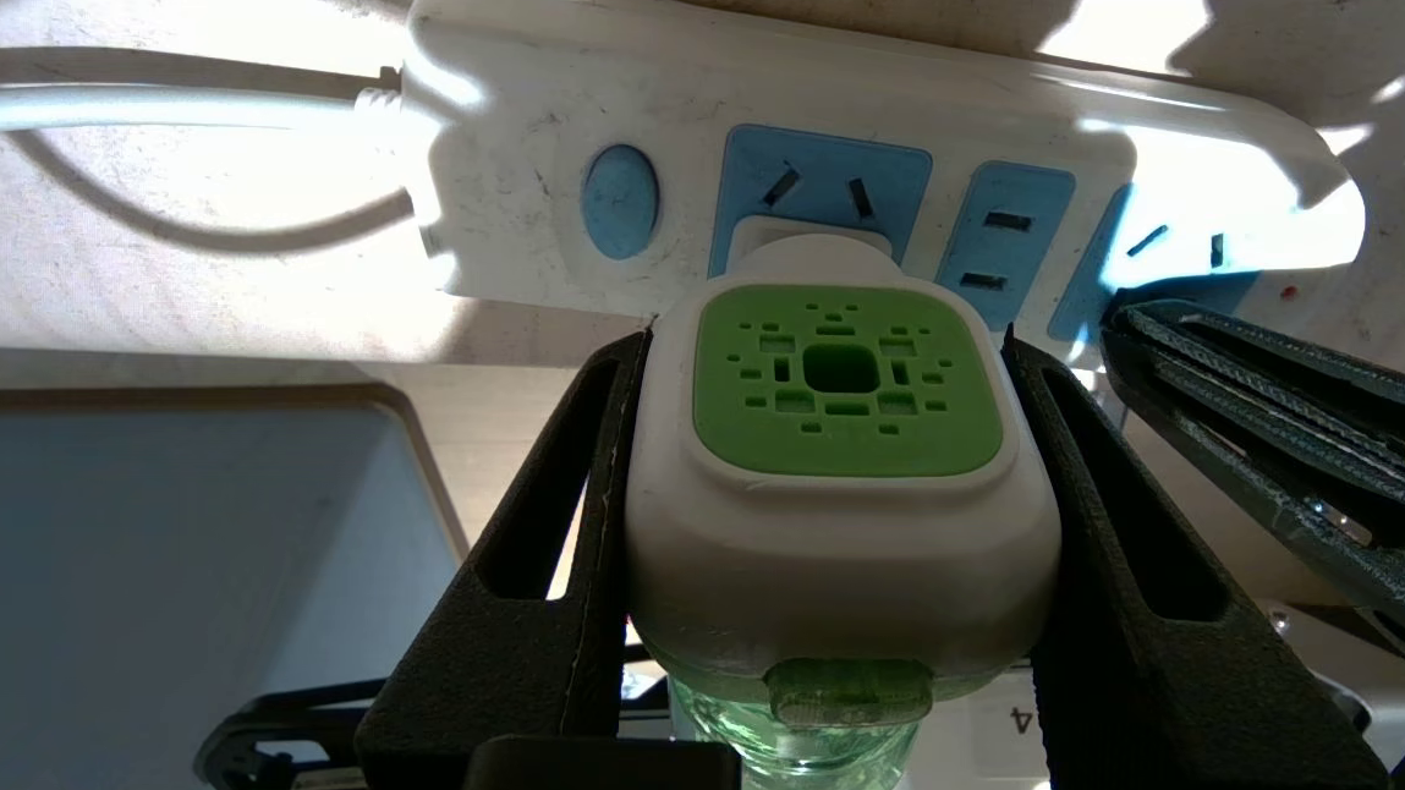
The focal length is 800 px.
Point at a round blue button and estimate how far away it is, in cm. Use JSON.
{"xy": [623, 180], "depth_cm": 14.0}
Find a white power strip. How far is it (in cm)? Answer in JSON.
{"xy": [1035, 174], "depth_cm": 14.2}
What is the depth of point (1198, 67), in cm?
15.8
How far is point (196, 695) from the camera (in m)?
0.889
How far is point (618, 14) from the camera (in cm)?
13.3
